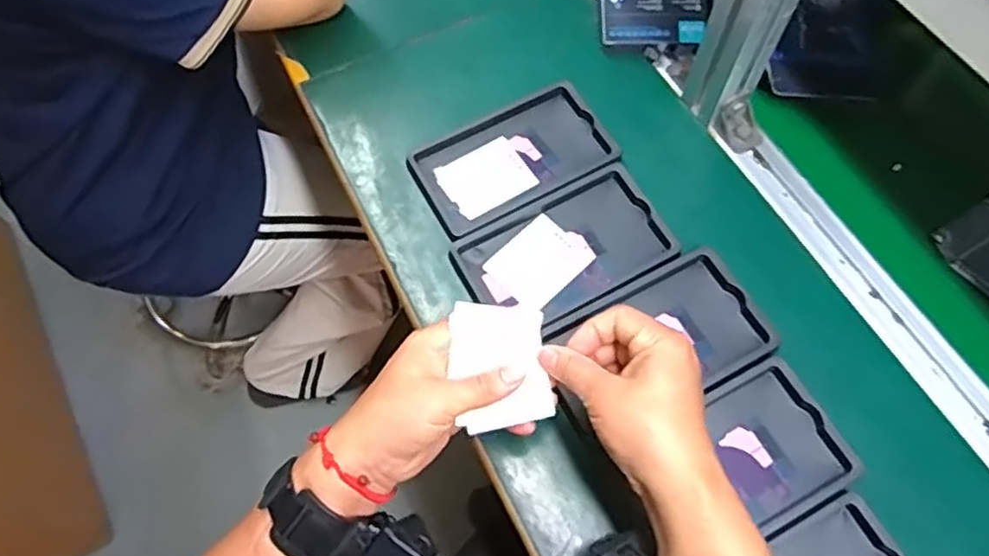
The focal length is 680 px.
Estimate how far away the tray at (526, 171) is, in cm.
56.7
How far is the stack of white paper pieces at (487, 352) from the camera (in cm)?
42.3
